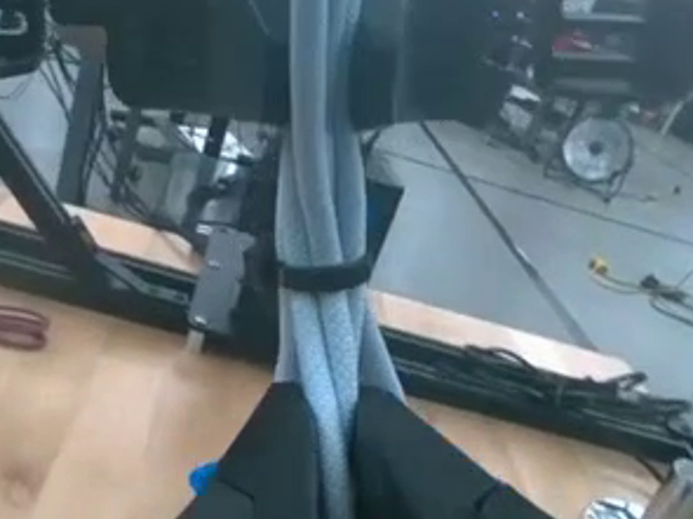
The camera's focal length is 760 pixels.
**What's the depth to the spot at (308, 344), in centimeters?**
9.9 cm

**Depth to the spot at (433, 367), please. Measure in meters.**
0.634 m

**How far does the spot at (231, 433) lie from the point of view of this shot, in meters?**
0.491 m

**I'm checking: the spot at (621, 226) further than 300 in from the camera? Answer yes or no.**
No

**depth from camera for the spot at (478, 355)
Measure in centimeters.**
66.3 cm

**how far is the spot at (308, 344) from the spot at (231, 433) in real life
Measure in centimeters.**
41.2 cm

